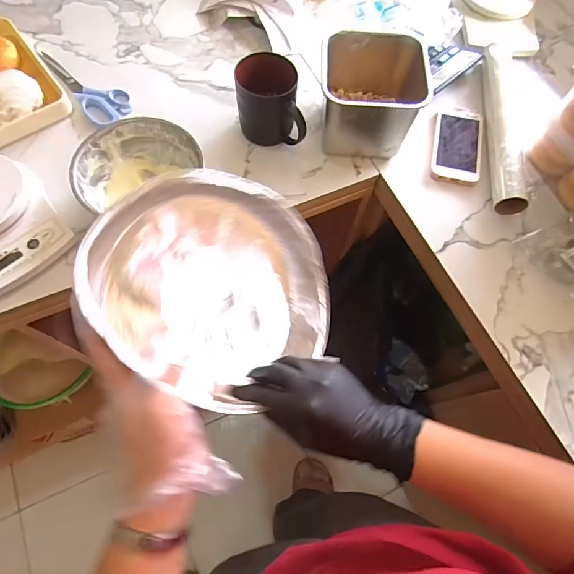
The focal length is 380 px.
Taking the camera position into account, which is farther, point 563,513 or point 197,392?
point 197,392

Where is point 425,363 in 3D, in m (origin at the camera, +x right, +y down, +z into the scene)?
(0.301, 0.165, 0.828)

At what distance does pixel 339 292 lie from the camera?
2.683 feet

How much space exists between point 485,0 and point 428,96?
1.206 feet

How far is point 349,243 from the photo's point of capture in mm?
750

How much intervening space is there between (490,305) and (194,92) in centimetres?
53.6

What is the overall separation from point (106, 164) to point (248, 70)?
0.743ft

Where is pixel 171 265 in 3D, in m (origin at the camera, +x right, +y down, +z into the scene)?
(-0.108, -0.020, 0.356)

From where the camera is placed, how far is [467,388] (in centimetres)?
63.3

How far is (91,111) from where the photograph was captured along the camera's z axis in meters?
0.58

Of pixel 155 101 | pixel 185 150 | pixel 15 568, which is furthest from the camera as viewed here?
pixel 15 568

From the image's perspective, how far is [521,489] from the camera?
293 mm

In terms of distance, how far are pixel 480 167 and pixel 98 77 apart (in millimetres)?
597

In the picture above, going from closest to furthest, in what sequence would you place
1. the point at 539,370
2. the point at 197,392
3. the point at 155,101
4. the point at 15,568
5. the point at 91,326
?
the point at 91,326, the point at 197,392, the point at 539,370, the point at 155,101, the point at 15,568

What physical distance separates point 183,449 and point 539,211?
55.4 centimetres

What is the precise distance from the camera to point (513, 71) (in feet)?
1.99

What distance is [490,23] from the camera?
664mm

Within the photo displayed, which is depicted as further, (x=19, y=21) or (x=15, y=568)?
(x=15, y=568)

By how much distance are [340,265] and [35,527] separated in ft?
3.67

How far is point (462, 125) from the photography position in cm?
58.0

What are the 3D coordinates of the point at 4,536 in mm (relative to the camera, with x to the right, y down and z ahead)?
(-774, 683, 1046)

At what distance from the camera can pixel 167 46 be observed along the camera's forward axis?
0.64 meters

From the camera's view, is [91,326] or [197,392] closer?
[91,326]
